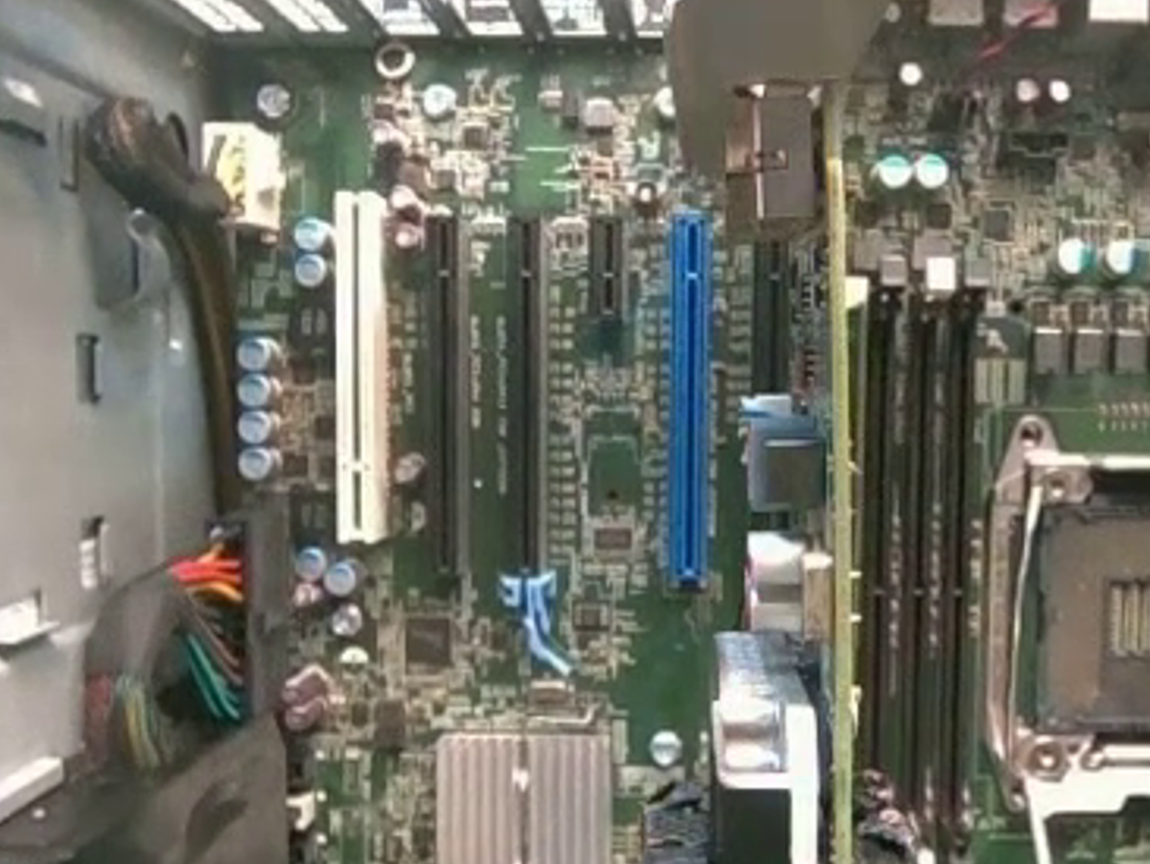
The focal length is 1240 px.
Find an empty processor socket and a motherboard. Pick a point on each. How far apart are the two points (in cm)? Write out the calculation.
Empty processor socket: pixel (1142, 626), depth ≈ 32.1 cm
Motherboard: pixel (601, 501), depth ≈ 31.8 cm
Offset in the image plane ≈ 14.4 cm
Depth offset = 32.1 - 31.8 = 0.3 cm
Total distance = sqrt(offset in the image plane^2 + depth offset^2) = sqrt(14.4^2 + 0.3^2) = 14.4 cm
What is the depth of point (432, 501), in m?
0.31
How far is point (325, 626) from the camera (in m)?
0.32
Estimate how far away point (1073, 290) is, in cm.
31.6
